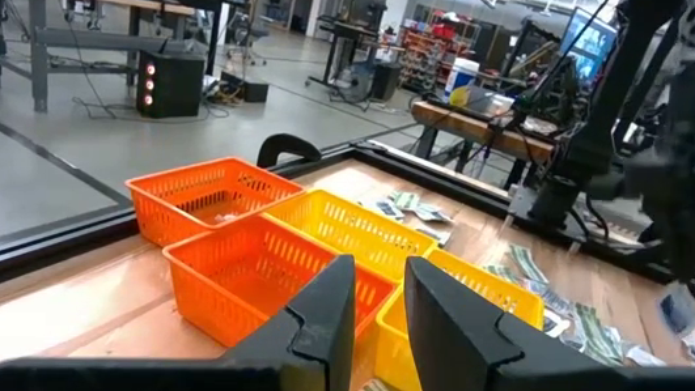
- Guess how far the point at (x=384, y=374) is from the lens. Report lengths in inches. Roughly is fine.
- About 12 in.
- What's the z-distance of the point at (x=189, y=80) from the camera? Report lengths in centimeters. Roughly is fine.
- Around 300 cm.
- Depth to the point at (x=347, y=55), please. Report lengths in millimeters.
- I'd estimate 4147 mm.
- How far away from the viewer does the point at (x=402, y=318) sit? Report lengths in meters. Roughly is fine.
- 0.36 m or so.
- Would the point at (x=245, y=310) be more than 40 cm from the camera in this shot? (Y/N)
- N.
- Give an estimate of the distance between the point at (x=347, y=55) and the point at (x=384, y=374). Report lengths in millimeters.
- approx 4119 mm
